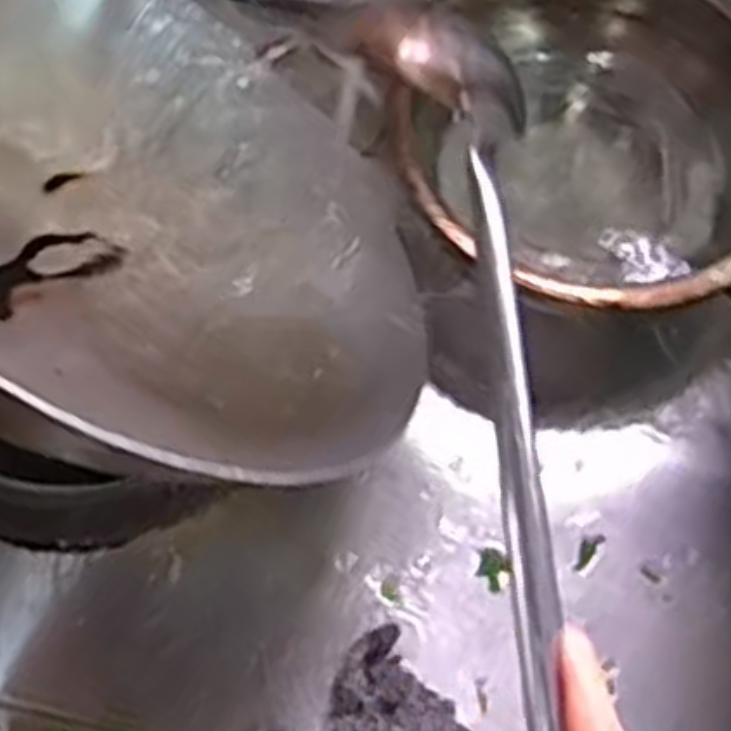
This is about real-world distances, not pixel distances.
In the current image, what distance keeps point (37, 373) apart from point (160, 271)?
144 millimetres

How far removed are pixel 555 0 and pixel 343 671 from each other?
1.689 ft

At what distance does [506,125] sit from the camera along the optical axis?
64.2 cm

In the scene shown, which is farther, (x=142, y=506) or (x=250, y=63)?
(x=250, y=63)

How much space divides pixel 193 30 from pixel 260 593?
42.4 cm

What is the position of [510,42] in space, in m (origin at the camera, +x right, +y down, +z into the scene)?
(0.113, -0.253, 0.963)

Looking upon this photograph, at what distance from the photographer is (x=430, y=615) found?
0.850m

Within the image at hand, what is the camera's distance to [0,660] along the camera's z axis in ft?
3.250

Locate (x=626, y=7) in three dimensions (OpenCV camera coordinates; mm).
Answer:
(189, -260, 896)

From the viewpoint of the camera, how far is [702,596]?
33.79 inches

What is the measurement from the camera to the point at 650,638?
85.0 cm

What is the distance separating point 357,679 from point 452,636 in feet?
0.247

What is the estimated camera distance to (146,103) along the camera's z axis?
3.029ft

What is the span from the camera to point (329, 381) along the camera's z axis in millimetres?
799

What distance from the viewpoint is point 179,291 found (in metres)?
0.845

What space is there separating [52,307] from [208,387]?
123 millimetres

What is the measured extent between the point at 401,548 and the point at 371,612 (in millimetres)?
49

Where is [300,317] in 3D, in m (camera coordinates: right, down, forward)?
(-0.044, -0.032, 0.831)

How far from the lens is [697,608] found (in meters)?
0.856
